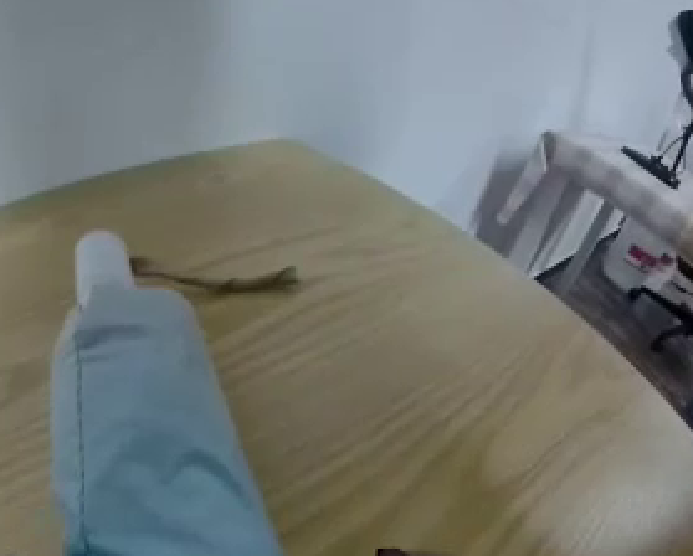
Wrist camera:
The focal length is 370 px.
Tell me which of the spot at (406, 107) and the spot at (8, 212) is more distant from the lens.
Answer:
The spot at (406, 107) lies farther out.
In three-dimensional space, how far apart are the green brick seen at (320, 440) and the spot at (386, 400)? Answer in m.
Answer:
There isn't a green brick in this view.
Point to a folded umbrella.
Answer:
(140, 455)
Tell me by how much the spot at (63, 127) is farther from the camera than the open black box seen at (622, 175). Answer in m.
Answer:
I can't tell, because I don't see any open black box.
